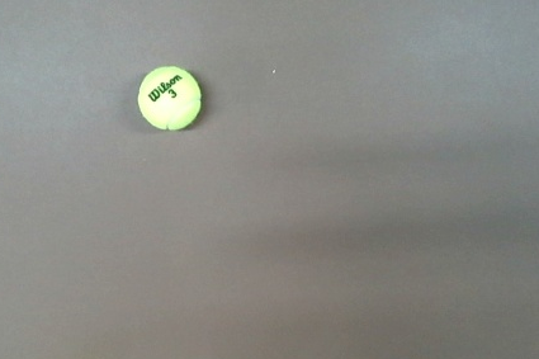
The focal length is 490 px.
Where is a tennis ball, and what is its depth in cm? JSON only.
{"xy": [169, 90], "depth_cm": 51.6}
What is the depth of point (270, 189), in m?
0.60
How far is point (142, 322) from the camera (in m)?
0.64
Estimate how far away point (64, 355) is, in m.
0.66
